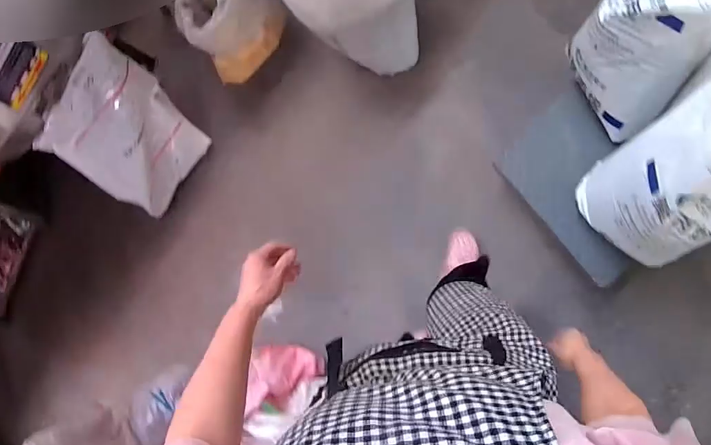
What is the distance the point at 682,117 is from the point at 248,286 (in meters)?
0.886

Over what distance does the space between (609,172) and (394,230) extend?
2.276 feet

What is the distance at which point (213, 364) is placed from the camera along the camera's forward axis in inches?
17.92

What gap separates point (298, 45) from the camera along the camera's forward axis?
4.972 feet

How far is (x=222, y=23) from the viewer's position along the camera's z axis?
126.2 cm

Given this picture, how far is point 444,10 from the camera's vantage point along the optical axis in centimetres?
153.6

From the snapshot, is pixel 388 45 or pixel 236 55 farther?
pixel 236 55

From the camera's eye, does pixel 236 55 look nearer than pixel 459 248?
No

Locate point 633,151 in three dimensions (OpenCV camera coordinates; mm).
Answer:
(685, -158, 879)

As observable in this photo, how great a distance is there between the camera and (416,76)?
1422 millimetres

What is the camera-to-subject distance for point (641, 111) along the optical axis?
0.949 meters

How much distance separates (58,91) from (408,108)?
1.138 meters

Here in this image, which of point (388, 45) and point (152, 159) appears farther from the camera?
point (152, 159)

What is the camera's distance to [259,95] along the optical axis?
156.1 centimetres

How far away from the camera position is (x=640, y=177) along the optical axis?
81.3 centimetres

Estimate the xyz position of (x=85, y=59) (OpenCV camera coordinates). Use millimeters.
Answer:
(-833, -456, 1031)

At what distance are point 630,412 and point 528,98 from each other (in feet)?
3.713

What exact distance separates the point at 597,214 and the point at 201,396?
107.8cm

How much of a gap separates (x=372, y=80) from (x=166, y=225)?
0.976 meters

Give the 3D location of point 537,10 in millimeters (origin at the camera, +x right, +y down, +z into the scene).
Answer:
(713, -825, 1412)

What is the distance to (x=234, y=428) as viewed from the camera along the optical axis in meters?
0.442
